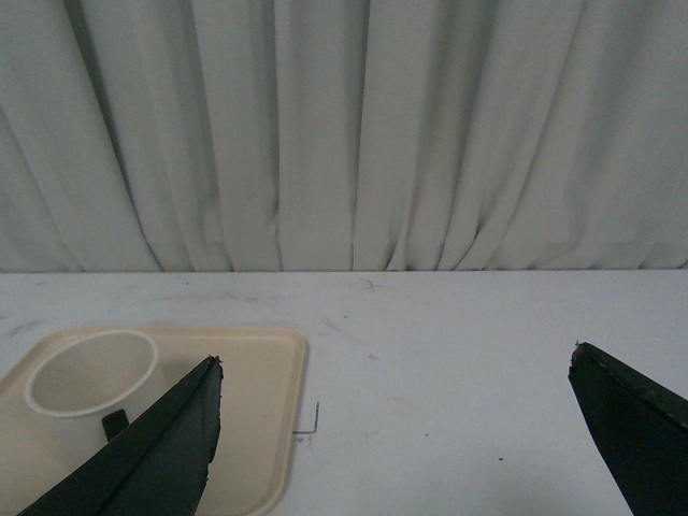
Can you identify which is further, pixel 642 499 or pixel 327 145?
pixel 327 145

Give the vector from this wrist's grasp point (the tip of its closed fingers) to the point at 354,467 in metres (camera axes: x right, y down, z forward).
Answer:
(0.000, 0.152, 0.264)

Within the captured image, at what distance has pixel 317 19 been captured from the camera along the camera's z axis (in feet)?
1.429

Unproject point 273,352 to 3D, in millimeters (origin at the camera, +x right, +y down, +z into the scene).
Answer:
(-81, 101, 487)

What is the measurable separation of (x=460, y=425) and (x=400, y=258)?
26.8 cm

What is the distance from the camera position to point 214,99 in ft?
1.533

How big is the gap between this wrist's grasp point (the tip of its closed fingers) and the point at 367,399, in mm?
348

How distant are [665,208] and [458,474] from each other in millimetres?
458

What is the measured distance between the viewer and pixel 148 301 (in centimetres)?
57.9

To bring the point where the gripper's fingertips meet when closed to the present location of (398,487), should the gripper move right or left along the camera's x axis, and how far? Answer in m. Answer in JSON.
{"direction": "right", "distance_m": 0.036}

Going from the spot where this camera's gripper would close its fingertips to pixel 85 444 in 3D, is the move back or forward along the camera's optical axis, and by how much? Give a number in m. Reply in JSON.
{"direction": "forward", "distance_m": 0.214}

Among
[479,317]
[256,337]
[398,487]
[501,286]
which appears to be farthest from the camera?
[501,286]

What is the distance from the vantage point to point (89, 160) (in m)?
0.519

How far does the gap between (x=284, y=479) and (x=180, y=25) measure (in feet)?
1.488

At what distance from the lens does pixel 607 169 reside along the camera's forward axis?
52.8cm

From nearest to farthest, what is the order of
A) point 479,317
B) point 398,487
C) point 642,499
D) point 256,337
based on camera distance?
1. point 642,499
2. point 398,487
3. point 256,337
4. point 479,317

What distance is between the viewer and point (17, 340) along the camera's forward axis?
1.700 feet

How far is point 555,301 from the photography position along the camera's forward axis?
570 millimetres

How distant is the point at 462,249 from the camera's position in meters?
0.605

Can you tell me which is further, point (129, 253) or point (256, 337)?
point (129, 253)

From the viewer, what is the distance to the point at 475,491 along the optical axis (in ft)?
1.135

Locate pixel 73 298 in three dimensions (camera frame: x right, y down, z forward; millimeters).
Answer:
(-377, 49, 591)

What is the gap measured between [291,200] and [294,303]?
136 mm

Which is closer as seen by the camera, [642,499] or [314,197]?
[642,499]

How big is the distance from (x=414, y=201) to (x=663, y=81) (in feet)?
0.981

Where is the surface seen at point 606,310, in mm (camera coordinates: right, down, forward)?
(341, 61, 553)

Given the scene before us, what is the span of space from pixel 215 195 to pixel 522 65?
1.287 ft
